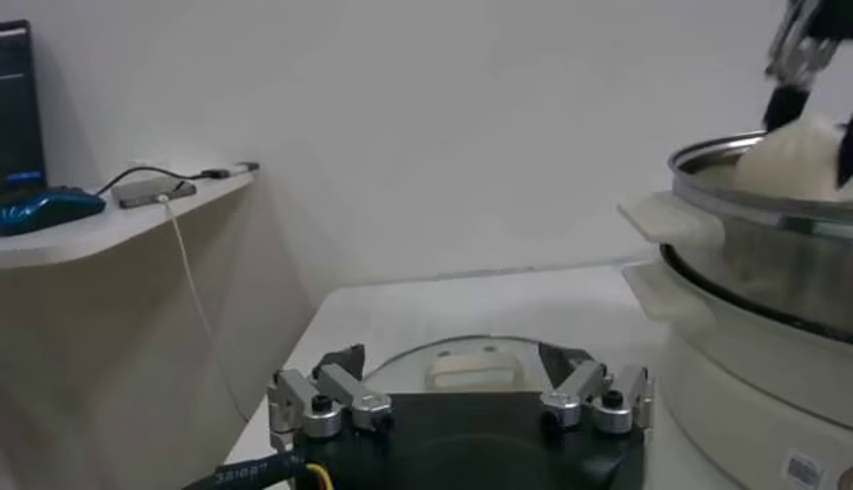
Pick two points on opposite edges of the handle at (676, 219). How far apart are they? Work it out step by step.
True span ~ 5.7 cm
Edges: (627, 219), (717, 219)
Span in the image = 717 - 627 = 90 px
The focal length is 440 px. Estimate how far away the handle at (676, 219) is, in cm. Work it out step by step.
Distance = focal length * true span / span in the image = 440 * 5.7 / 90 = 27.9 cm
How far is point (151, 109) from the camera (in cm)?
69.2
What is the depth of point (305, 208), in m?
0.719
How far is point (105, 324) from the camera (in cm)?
81.2
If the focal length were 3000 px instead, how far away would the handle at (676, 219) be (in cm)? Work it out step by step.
Distance = focal length * true span / span in the image = 3000 * 5.7 / 90 = 190.0 cm
